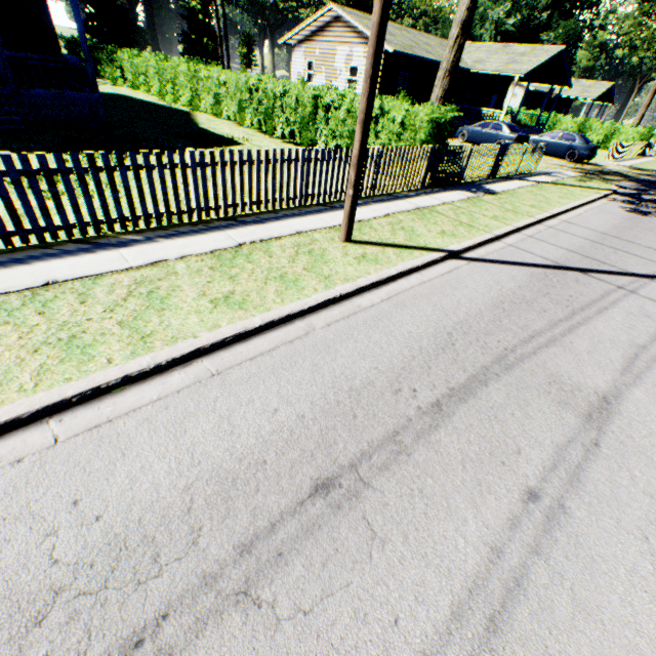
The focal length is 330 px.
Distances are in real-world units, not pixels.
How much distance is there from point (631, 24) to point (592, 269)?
100 metres

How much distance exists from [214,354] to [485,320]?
386 centimetres

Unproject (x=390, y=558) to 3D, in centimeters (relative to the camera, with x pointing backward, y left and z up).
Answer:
(-228, -43, -160)

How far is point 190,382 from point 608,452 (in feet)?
13.8

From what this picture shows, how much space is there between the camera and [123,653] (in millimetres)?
1778

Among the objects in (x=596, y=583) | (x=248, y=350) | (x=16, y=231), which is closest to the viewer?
(x=596, y=583)

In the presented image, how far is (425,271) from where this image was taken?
6.06 metres

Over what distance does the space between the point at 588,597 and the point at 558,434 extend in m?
1.45

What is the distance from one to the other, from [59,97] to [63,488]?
15436 millimetres

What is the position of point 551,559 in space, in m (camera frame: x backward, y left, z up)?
(-2.39, -1.64, -1.69)

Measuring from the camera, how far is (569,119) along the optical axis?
34.5 metres

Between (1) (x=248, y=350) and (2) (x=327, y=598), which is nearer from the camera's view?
(2) (x=327, y=598)

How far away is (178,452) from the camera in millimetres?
2723

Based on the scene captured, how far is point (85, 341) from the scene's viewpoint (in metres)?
3.45

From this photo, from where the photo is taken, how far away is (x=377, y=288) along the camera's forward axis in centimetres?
533

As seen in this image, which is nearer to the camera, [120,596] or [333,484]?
[120,596]

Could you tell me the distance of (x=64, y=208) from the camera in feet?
16.5

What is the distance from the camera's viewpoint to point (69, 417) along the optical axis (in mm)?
2863

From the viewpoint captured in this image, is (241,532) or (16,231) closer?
(241,532)

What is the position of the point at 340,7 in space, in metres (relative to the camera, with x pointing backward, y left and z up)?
(-23.14, -0.90, 22.60)

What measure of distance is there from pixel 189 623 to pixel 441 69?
15.3 meters

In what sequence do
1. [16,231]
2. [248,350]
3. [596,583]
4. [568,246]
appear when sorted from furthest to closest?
[568,246] > [16,231] > [248,350] > [596,583]

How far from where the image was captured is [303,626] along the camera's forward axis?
1.95 meters
